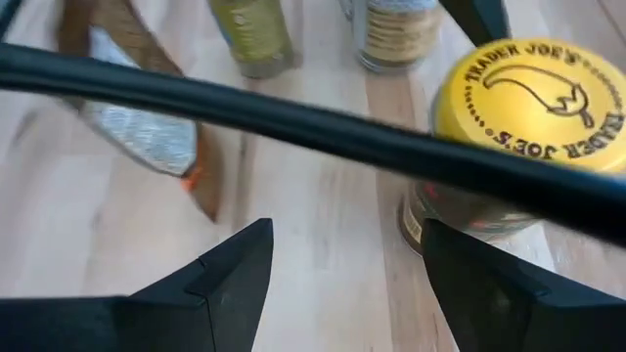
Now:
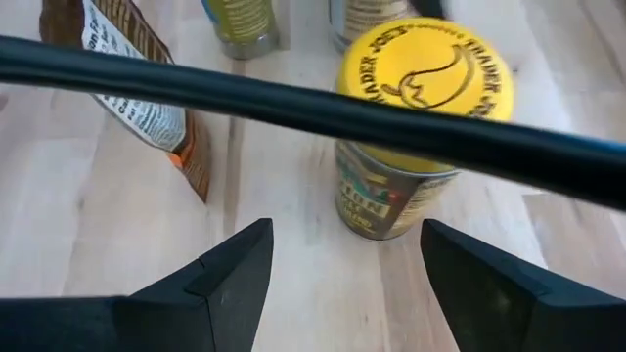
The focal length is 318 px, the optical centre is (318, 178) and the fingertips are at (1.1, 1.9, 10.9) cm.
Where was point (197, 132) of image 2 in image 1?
[208, 152]
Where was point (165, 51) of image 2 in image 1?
[177, 70]
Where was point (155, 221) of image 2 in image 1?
[164, 240]
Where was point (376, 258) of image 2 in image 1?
[384, 285]
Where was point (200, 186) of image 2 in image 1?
[209, 205]
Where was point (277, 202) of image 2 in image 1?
[286, 225]
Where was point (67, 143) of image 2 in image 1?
[88, 159]
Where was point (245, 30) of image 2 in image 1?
[259, 51]
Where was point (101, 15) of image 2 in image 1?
[112, 46]
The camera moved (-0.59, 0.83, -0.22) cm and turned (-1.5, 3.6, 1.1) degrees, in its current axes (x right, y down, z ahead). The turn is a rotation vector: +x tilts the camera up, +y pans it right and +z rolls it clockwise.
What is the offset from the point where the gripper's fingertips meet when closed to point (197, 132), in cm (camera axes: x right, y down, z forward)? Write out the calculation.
In image 1: (208, 152)
Lens distortion: small, but the parallax is too slight for a reliable depth
Depth ≈ 17.2 cm
Right of the camera = (x − centre x) × depth ÷ focal length = (197 − 318) × 17.2 ÷ 318 = -6.5 cm
Down from the camera = (y − centre y) × depth ÷ focal length = (132 − 178) × 17.2 ÷ 318 = -2.5 cm
Offset = (right, down, depth) − fingertips = (-6.5, -2.5, 17.2) − (1.1, 1.9, 10.9) = (-7.6, -4.4, 6.3) cm
Would the fingertips close on that exact spot? no
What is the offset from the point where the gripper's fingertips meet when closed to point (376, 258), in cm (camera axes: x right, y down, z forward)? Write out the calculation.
In image 1: (384, 285)
Lens distortion: small
With the camera's turn undone = (384, 285) rotated by (1.5, -3.6, -1.1) degrees = (365, 274)
Shift in y = 274 − 258 = 16 px
Pixels from centre = 274 − 178 = 96 px
Depth = (focal length × move down − pixels from centre × move ahead) ÷ shift = (318 × 0.83 − 96 × (-0.22)) ÷ 16 = (263.94 − (-21.12)) ÷ 16 = 285.06 ÷ 16 = 17.8 cm
Right of the camera = (x − centre x) × depth ÷ focal length = (376 − 318) × 17.8 ÷ 318 = 3.2 cm
Down from the camera = (y − centre y) × depth ÷ focal length = (258 − 178) × 17.8 ÷ 318 = 4.5 cm
Offset = (right, down, depth) − fingertips = (3.2, 4.5, 17.8) − (1.1, 1.9, 10.9) = (2.1, 2.6, 6.9) cm
Would the fingertips close on that exact spot? no
